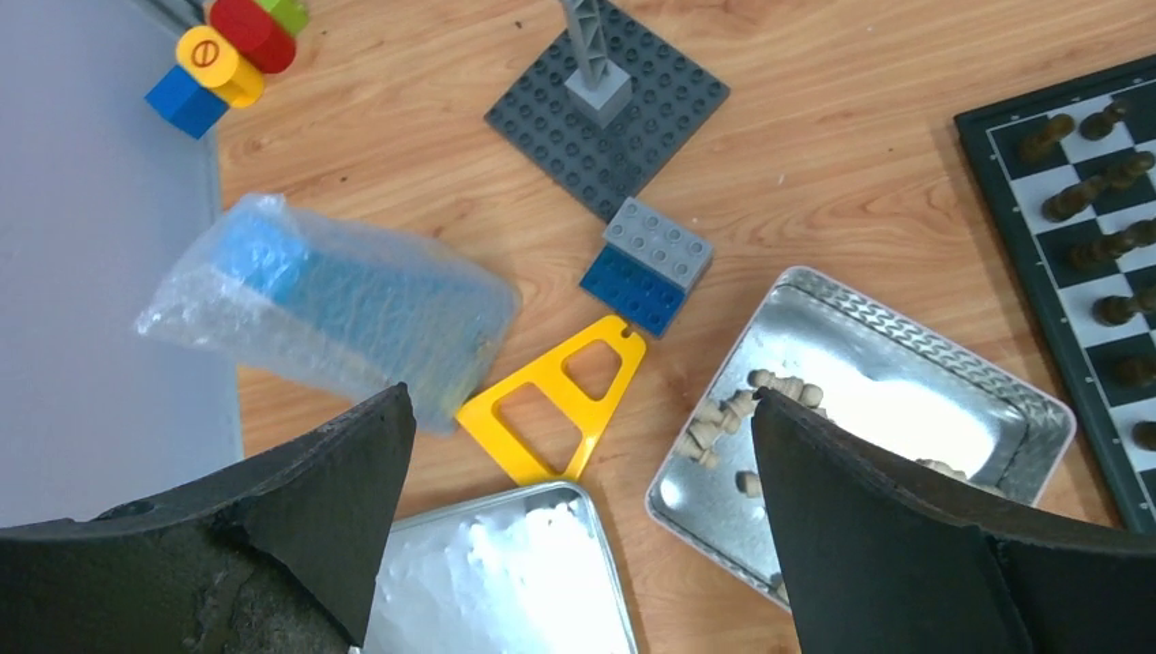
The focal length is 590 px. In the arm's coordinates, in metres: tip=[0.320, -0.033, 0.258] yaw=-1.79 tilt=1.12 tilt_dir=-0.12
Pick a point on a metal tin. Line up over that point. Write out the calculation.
Metal tin: at (916, 395)
Spot straight below the gripper: (659, 441)
Offset right in the image ≈ 0.158 m
Offset up in the image ≈ 0.027 m
Image right, in the arm's axes = (cos(yaw), sin(yaw)) = (cos(-1.79), sin(-1.79)) = (-0.217, -0.976)
Image up, in the arm's axes = (-sin(yaw), cos(yaw)) = (0.976, -0.217)
Move = offset right × image right + offset up × image up = 0.158 × (-0.217, -0.976) + 0.027 × (0.976, -0.217) = (-0.008, -0.160) m
Target = tip + move = (0.320, -0.033) + (-0.008, -0.160) = (0.312, -0.193) m
Length of the move = √((-0.008)² + (-0.160)²) = 0.160 m
Lined up to begin with (within 0.02 m)? 0.160 ≥ 0.02, so no
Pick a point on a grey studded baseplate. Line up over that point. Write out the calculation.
Grey studded baseplate: at (604, 162)
Spot straight below the gripper: (659, 441)
Offset right in the image ≈ -0.034 m
Offset up in the image ≈ 0.191 m
Image right, in the arm's axes = (cos(yaw), sin(yaw)) = (cos(-1.79), sin(-1.79)) = (-0.217, -0.976)
Image up, in the arm's axes = (-sin(yaw), cos(yaw)) = (0.976, -0.217)
Move = offset right × image right + offset up × image up = -0.034 × (-0.217, -0.976) + 0.191 × (0.976, -0.217) = (0.194, -0.008) m
Target = tip + move = (0.320, -0.033) + (0.194, -0.008) = (0.514, -0.041) m
Length of the move = √(0.194² + (-0.008)²) = 0.194 m
Lined up to begin with (within 0.02 m)? 0.194 ≥ 0.02, so no
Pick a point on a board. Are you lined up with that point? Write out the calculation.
Board: at (1089, 346)
Spot straight below the gripper: (659, 441)
Offset right in the image ≈ 0.248 m
Offset up in the image ≈ 0.052 m
Image right, in the arm's axes = (cos(yaw), sin(yaw)) = (cos(-1.79), sin(-1.79)) = (-0.217, -0.976)
Image up, in the arm's axes = (-sin(yaw), cos(yaw)) = (0.976, -0.217)
Move = offset right × image right + offset up × image up = 0.248 × (-0.217, -0.976) + 0.052 × (0.976, -0.217) = (-0.003, -0.253) m
Target = tip + move = (0.320, -0.033) + (-0.003, -0.253) = (0.317, -0.286) m
Length of the move = √((-0.003)² + (-0.253)²) = 0.253 m
Lined up (within 0.02 m)? 0.253 ≥ 0.02, so no
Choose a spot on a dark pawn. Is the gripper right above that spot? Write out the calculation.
Dark pawn: at (1098, 126)
Spot straight below the gripper: (659, 441)
Offset right in the image ≈ 0.265 m
Offset up in the image ≈ 0.183 m
Image right, in the arm's axes = (cos(yaw), sin(yaw)) = (cos(-1.79), sin(-1.79)) = (-0.217, -0.976)
Image up, in the arm's axes = (-sin(yaw), cos(yaw)) = (0.976, -0.217)
Move = offset right × image right + offset up × image up = 0.265 × (-0.217, -0.976) + 0.183 × (0.976, -0.217) = (0.121, -0.298) m
Target = tip + move = (0.320, -0.033) + (0.121, -0.298) = (0.441, -0.331) m
Length of the move = √(0.121² + (-0.298)²) = 0.322 m
Lined up (within 0.02 m)? 0.322 ≥ 0.02, so no
